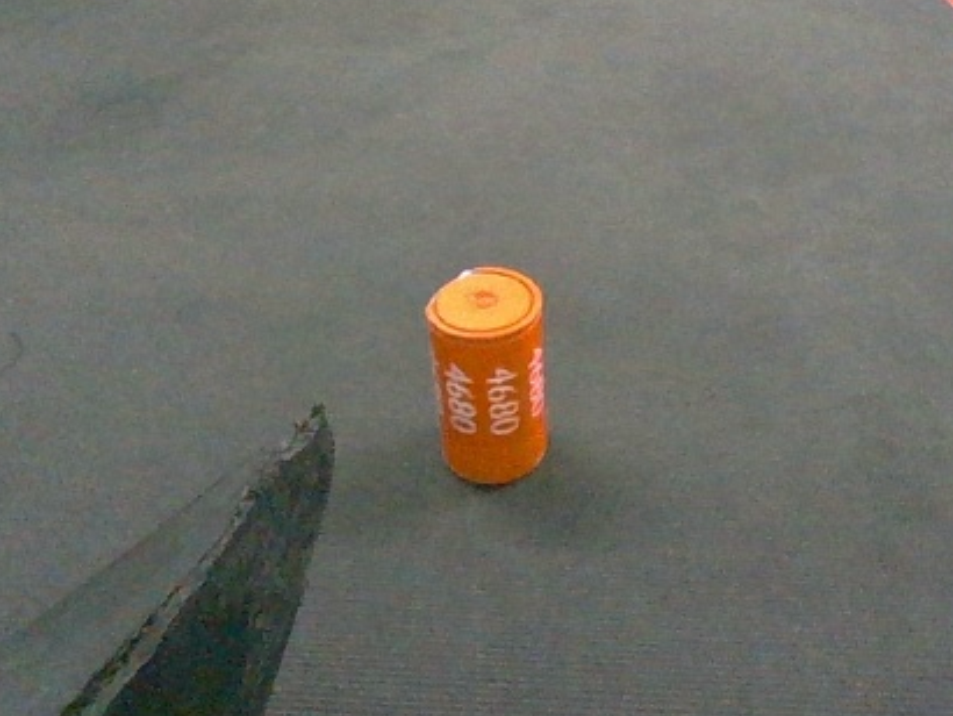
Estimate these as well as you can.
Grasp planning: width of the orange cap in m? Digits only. 0.04
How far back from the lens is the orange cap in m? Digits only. 0.35
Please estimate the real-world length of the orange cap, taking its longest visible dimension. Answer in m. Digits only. 0.09
